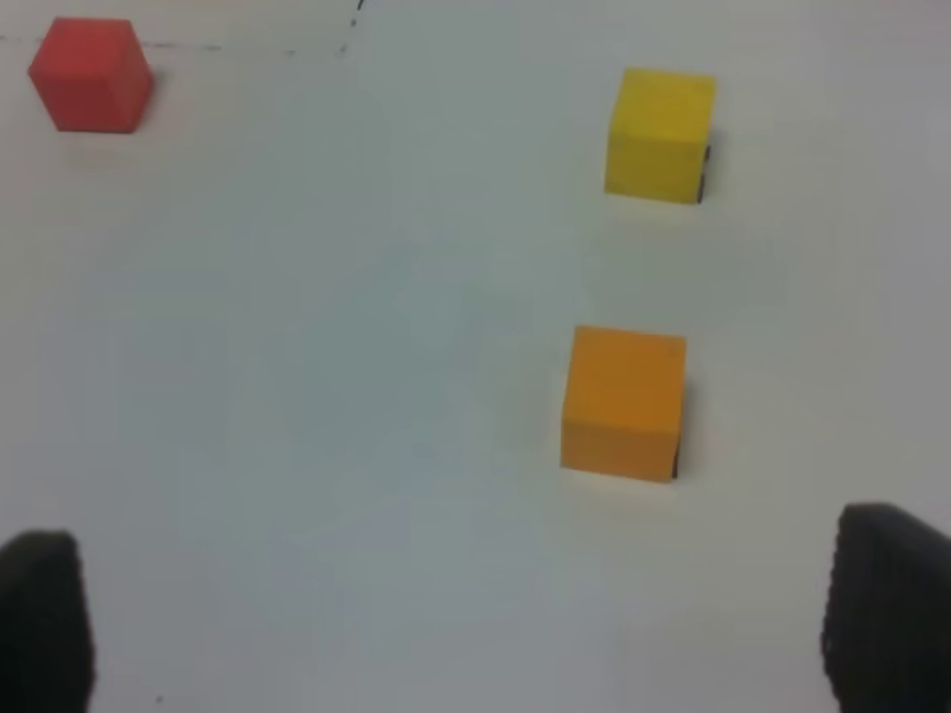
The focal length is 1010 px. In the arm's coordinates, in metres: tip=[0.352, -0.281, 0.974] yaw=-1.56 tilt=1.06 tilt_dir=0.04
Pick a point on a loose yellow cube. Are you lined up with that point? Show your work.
Loose yellow cube: pixel (659, 136)
Where the gripper would land if it went straight down: below the image
Gap right in the image ≈ 0.090 m
Gap up in the image ≈ 0.266 m
Image right, in the arm's axes = (cos(yaw), sin(yaw)) = (cos(-1.56), sin(-1.56)) = (0.011, -1.000)
Image up, in the arm's axes = (-sin(yaw), cos(yaw)) = (1.000, 0.011)
Move = gap right × image right + gap up × image up = 0.090 × (0.011, -1.000) + 0.266 × (1.000, 0.011) = (0.267, -0.087) m
Target = tip + move = (0.352, -0.281) + (0.267, -0.087) = (0.619, -0.368) m
Length of the move = √(0.267² + (-0.087)²) = 0.281 m
Lined up (within 0.02 m)? 0.281 ≥ 0.02, so no
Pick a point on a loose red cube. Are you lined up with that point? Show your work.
Loose red cube: pixel (88, 75)
Where the gripper would land if it went straight down: below the image
Gap right in the image ≈ -0.155 m
Gap up in the image ≈ 0.317 m
Image right, in the arm's axes = (cos(yaw), sin(yaw)) = (cos(-1.56), sin(-1.56)) = (0.011, -1.000)
Image up, in the arm's axes = (-sin(yaw), cos(yaw)) = (1.000, 0.011)
Move = gap right × image right + gap up × image up = -0.155 × (0.011, -1.000) + 0.317 × (1.000, 0.011) = (0.315, 0.158) m
Target = tip + move = (0.352, -0.281) + (0.315, 0.158) = (0.667, -0.123) m
Length of the move = √(0.315² + 0.158²) = 0.352 m
Lined up (within 0.02 m)? 0.352 ≥ 0.02, so no
